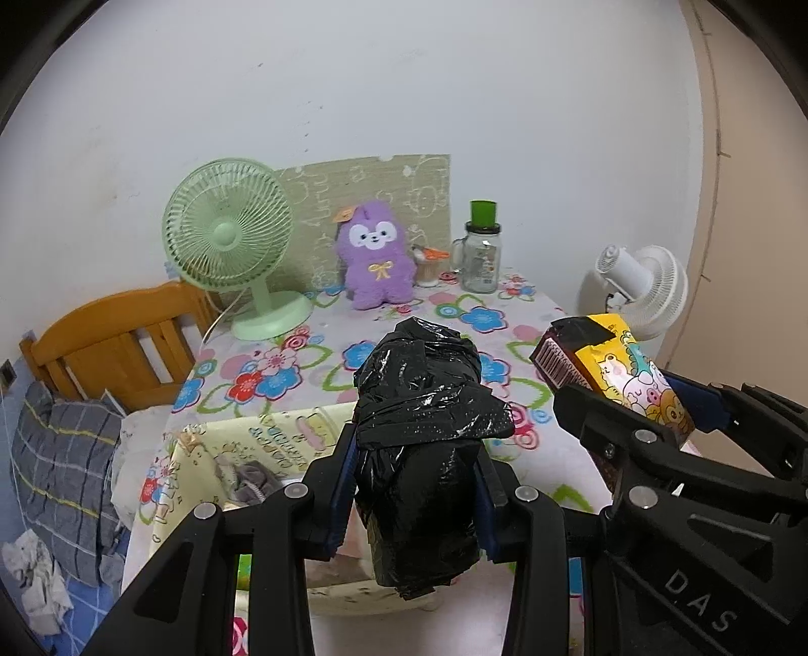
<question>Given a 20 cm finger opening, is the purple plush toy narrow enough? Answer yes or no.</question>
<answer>Yes</answer>
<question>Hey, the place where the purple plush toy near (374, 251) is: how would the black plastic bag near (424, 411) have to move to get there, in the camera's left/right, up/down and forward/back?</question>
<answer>Left 6.6 cm, up 20.8 cm, forward 45.4 cm</answer>
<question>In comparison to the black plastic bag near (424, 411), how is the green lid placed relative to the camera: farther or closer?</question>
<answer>Farther</answer>
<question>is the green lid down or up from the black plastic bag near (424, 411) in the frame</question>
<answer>Up</answer>
